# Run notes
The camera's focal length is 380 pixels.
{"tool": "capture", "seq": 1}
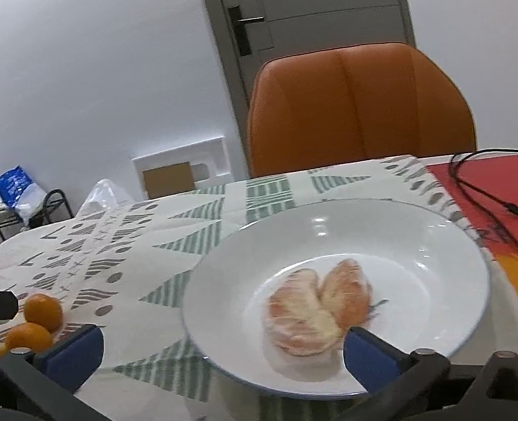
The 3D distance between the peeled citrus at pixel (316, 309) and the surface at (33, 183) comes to two hundred one centimetres.
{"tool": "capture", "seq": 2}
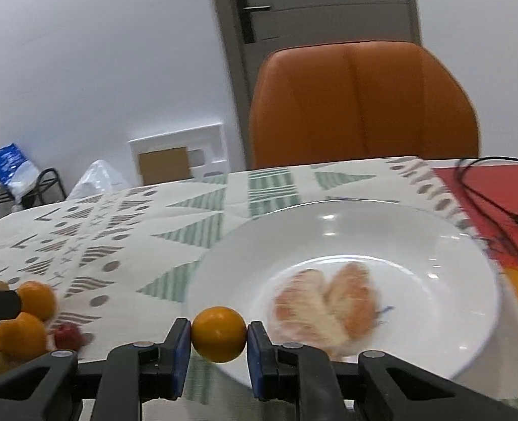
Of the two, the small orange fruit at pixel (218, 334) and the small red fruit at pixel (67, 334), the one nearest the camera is the small orange fruit.
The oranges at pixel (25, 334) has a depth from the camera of twenty-three centimetres.
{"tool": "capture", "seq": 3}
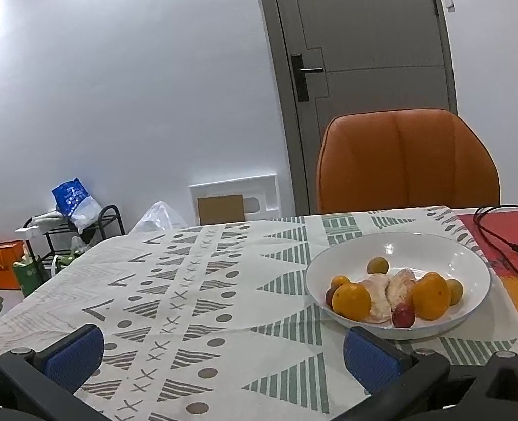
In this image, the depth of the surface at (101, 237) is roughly two hundred three centimetres.
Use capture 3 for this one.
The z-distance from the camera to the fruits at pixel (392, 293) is thirty-eight centimetres.
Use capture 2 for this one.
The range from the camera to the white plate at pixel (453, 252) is twenty-four centimetres.
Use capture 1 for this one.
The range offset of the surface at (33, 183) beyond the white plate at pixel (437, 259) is one hundred fifty-four centimetres.
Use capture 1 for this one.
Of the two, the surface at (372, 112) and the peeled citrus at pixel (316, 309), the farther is the surface at (372, 112).
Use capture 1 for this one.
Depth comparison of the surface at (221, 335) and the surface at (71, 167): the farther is the surface at (71, 167).
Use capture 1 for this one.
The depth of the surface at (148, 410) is twenty centimetres.
